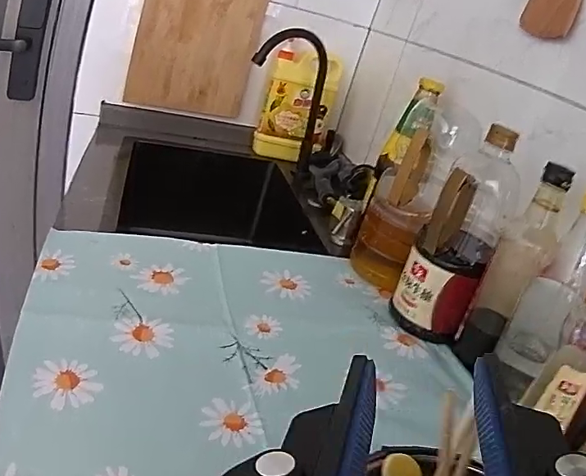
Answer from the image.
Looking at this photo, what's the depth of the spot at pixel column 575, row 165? 48.1 cm
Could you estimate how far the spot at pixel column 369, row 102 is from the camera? 100.0 cm
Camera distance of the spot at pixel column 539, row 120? 54.0 cm
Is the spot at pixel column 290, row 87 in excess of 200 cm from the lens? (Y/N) N
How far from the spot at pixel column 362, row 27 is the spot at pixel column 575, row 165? 70.9 cm
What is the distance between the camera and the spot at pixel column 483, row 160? 51.8 cm
